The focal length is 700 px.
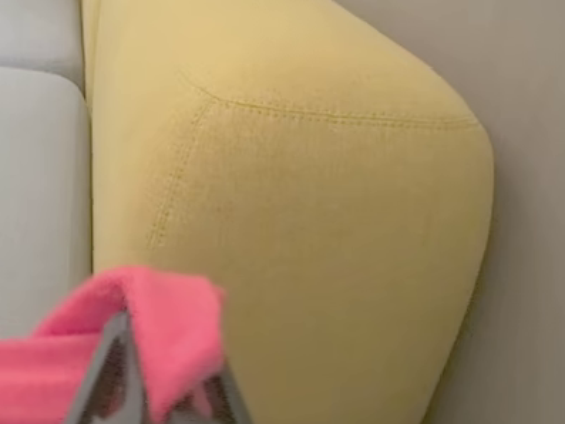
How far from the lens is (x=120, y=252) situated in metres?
0.604

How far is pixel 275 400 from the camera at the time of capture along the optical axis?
619 mm

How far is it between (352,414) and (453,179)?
0.755 feet

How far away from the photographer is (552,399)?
1.852 ft

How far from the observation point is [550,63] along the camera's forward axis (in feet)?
2.012

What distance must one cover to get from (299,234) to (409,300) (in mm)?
118

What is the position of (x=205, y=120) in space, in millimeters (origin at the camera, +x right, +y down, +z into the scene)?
(-59, -69, 537)

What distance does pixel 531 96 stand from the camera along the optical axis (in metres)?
0.629

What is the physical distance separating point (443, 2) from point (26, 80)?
97.1 centimetres

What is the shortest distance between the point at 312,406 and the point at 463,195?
222 millimetres

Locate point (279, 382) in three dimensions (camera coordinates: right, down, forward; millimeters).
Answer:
(-3, 148, 611)

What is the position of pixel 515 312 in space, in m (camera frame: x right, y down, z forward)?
(0.188, 0.084, 0.615)

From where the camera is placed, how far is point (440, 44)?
0.787 metres

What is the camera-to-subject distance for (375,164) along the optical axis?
0.552m

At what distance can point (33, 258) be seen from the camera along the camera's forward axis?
0.833 meters

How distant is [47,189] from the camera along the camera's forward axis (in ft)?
3.339
